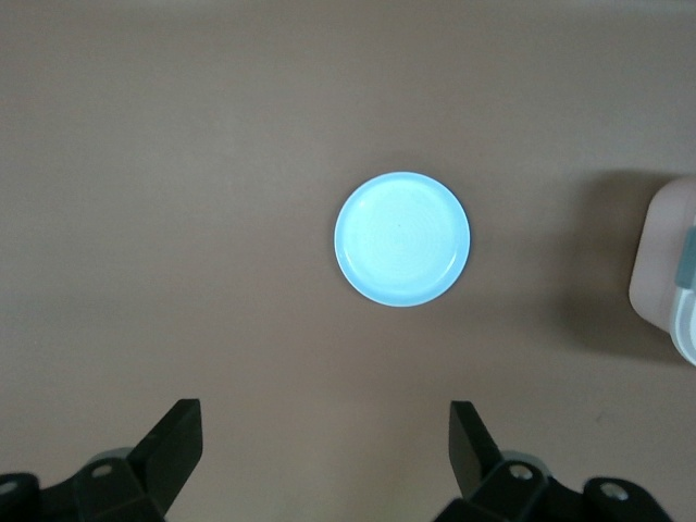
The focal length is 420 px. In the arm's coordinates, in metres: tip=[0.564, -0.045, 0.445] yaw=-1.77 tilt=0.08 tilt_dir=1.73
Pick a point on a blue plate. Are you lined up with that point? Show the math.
Blue plate: pixel (402, 238)
Going straight down, the gripper lands at: (369, 272)
Offset right in the picture ≈ 0.048 m
Offset up in the picture ≈ 0.047 m
Picture right, in the arm's axes = (cos(yaw), sin(yaw)) = (cos(-1.77), sin(-1.77)) = (-0.198, -0.980)
Picture up, in the arm's axes = (-sin(yaw), cos(yaw)) = (0.980, -0.198)
Move = offset right × picture right + offset up × picture up = 0.048 × (-0.198, -0.980) + 0.047 × (0.980, -0.198) = (0.037, -0.056) m
Goal = tip + move = (0.564, -0.045) + (0.037, -0.056) = (0.601, -0.101) m
Distance to move = √(0.037² + (-0.056)²) = 0.067 m
Lined up (within 0.02 m)? 0.067 ≥ 0.02, so no
